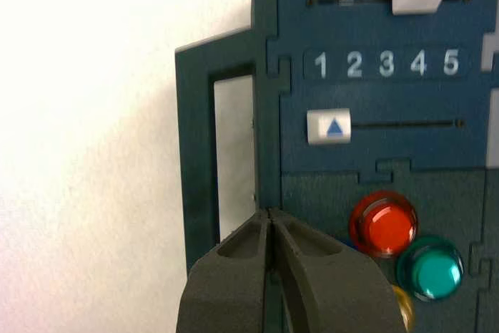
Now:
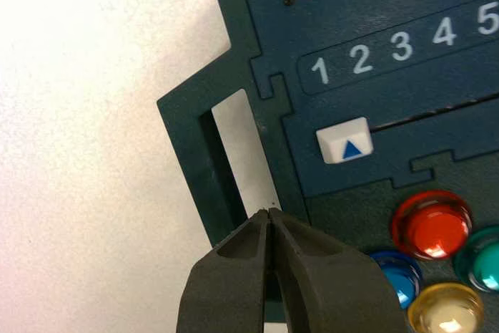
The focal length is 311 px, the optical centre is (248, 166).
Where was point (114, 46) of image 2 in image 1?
[84, 142]
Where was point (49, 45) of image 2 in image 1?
[24, 135]
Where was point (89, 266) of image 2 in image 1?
out of view
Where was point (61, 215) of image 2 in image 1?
[5, 296]
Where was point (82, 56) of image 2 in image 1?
[54, 147]
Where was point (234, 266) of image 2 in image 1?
on the gripper
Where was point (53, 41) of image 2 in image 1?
[28, 133]
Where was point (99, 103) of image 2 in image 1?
[63, 190]
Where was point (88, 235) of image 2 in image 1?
[30, 317]
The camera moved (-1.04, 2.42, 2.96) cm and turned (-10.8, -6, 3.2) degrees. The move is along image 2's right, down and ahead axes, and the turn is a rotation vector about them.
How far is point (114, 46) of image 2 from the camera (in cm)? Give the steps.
Same point in image 1: (84, 142)
Lens distortion: small
Corrected for the turn = (84, 142) rotated by (10.8, 6, -3.2) degrees = (117, 92)
Disparity in y = 92 - 46 = 46 px
Pixels from centre = 92 - 166 = -74 px
Depth = (focal length · move down - pixels from centre · move ahead) / disparity = (311 · 2.42 - (-74) · 2.96) / 46 = (752.62 - (-219.04)) / 46 = 971.66 / 46 = 21.1 cm
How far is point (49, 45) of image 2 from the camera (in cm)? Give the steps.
Same point in image 1: (24, 135)
Lens distortion: small
Corrected for the turn = (24, 135) rotated by (10.8, 6, -3.2) degrees = (61, 90)
Disparity in y = 90 - 45 = 45 px
Pixels from centre = 90 - 166 = -76 px
Depth = (focal length · move down - pixels from centre · move ahead) / disparity = (311 · 2.42 - (-76) · 2.96) / 45 = (752.62 - (-224.96)) / 45 = 977.58 / 45 = 21.7 cm
